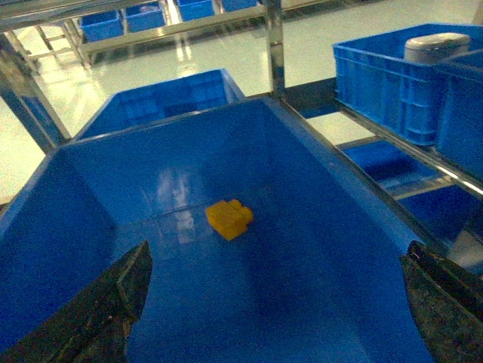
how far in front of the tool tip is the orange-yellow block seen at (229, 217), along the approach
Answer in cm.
31.4 centimetres
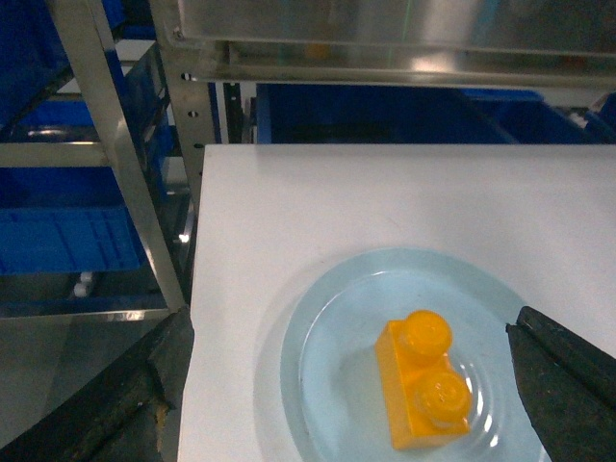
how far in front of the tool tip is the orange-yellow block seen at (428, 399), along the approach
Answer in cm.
4.6 centimetres
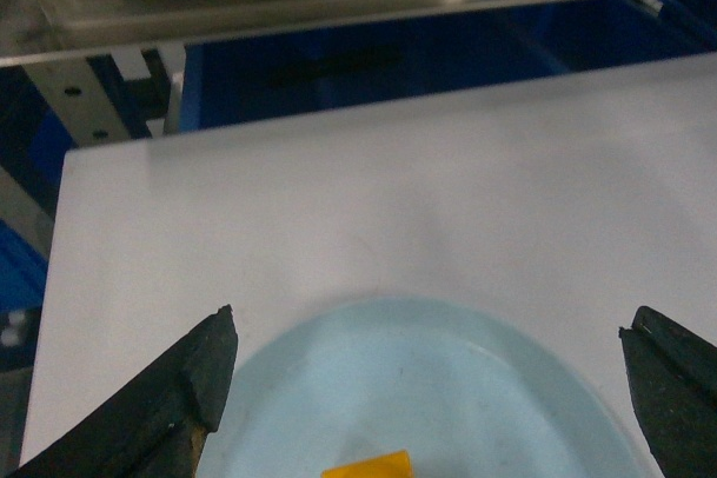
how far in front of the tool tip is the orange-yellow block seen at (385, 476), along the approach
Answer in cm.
1.1 centimetres
